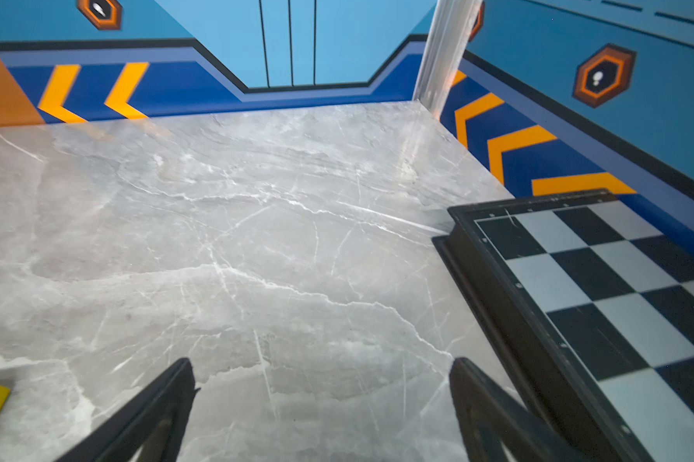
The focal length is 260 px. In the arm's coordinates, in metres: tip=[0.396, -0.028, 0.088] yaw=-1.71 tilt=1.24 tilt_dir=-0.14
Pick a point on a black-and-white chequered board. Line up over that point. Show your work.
Black-and-white chequered board: at (602, 298)
Spot straight below the gripper: (318, 419)
Error right in the picture ≈ 0.180 m
Error up in the picture ≈ 0.057 m
Picture right, in the arm's axes = (cos(yaw), sin(yaw)) = (cos(-1.71), sin(-1.71)) = (-0.139, -0.990)
Picture up, in the arm's axes = (-sin(yaw), cos(yaw)) = (0.990, -0.139)
Move = error right · picture right + error up · picture up = 0.180 · (-0.139, -0.990) + 0.057 · (0.990, -0.139) = (0.031, -0.186) m
Goal = tip + move = (0.396, -0.028) + (0.031, -0.186) = (0.427, -0.214) m
Distance to move = √(0.031² + (-0.186)²) = 0.189 m
Lined up before moving (within 0.02 m)? 0.189 ≥ 0.02, so no
